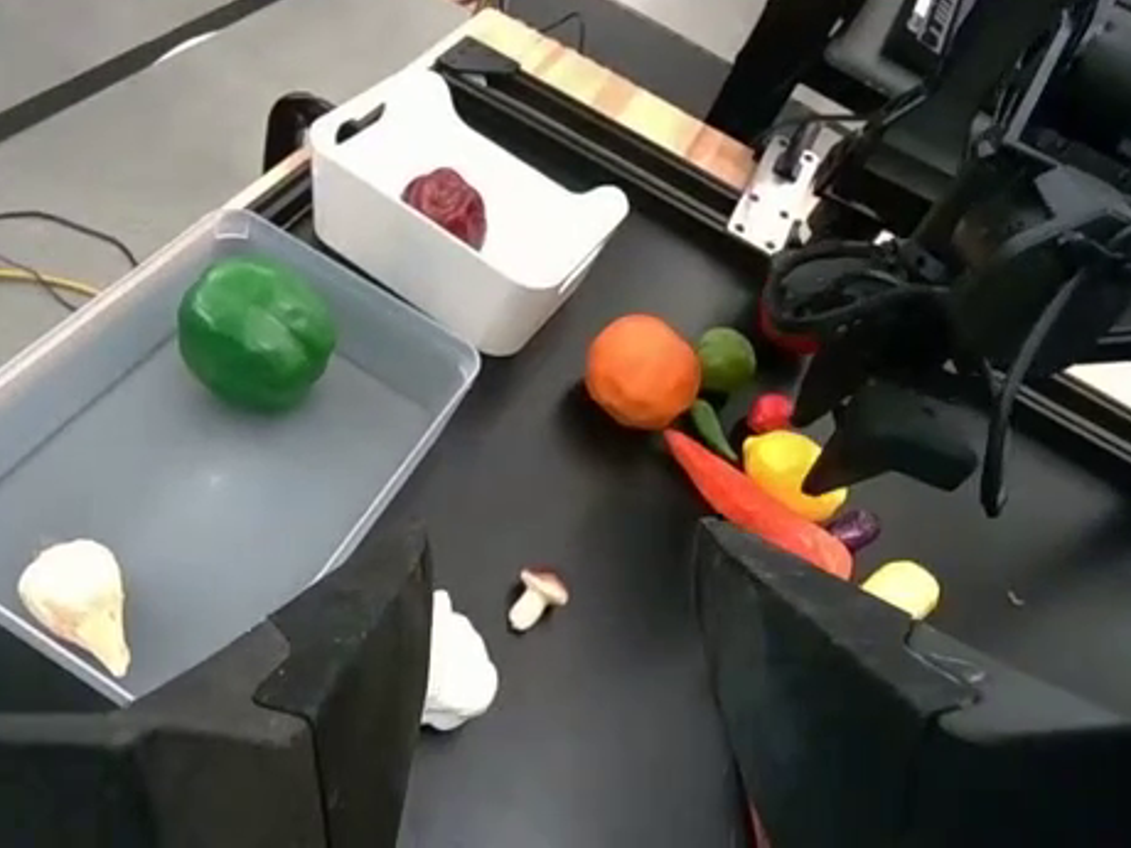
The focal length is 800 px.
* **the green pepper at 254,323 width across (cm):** 8.4
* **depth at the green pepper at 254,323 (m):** 0.431
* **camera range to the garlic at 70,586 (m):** 0.358
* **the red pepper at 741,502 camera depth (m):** 0.513
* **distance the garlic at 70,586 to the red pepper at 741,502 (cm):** 38.4
